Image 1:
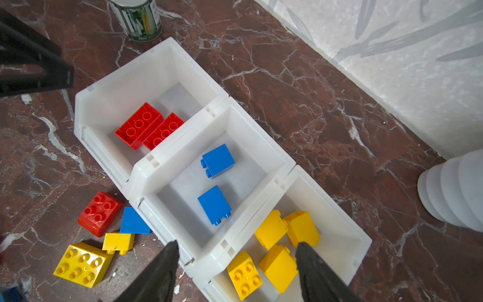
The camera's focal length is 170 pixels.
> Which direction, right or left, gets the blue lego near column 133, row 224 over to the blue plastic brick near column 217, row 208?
right
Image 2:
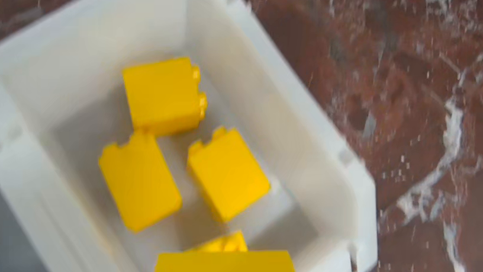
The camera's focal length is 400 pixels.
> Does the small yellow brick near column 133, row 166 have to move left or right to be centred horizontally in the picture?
right
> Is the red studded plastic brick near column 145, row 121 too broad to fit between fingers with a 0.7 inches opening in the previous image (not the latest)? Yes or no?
Yes
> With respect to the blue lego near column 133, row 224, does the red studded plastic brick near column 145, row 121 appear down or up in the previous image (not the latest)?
up
